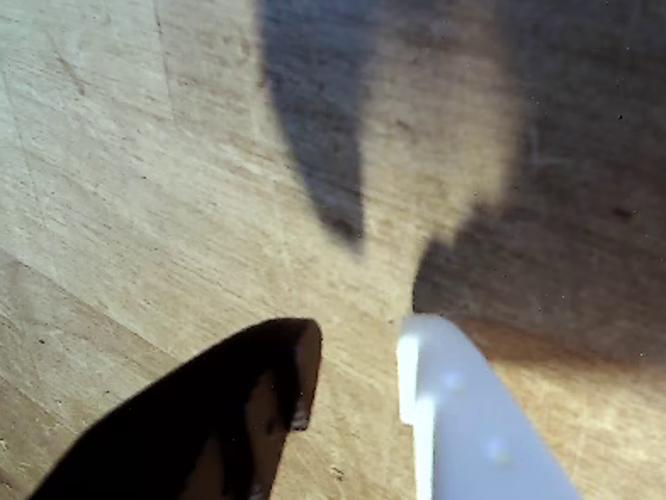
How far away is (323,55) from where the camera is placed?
4.45 inches

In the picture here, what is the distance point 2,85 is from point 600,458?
13.1cm

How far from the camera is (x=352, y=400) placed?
0.146 meters

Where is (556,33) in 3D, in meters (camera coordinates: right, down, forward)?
(0.022, -0.022, 0.088)

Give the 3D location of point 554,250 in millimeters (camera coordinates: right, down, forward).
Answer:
(25, 0, 102)

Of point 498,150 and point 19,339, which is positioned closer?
point 498,150

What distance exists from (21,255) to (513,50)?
0.496 feet

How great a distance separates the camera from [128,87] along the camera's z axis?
14.7 centimetres

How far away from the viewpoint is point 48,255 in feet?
0.662

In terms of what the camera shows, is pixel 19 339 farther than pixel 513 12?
Yes

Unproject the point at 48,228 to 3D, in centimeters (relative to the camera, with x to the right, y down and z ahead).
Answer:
(-6.0, -0.4, 19.5)

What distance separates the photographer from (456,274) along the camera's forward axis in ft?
0.378

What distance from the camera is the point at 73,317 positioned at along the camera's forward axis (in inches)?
8.23

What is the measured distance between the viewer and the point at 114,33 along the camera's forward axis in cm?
14.3

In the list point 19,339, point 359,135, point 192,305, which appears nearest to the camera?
point 359,135

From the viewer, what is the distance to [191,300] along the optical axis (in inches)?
6.58

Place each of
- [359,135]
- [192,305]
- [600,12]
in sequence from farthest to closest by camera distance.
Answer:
[192,305], [359,135], [600,12]

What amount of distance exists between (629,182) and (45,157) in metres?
0.125

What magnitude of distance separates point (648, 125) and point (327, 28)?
42 mm

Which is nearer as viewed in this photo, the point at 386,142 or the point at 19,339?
the point at 386,142

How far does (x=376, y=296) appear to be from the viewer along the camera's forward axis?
129mm

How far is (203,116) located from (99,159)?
36 mm
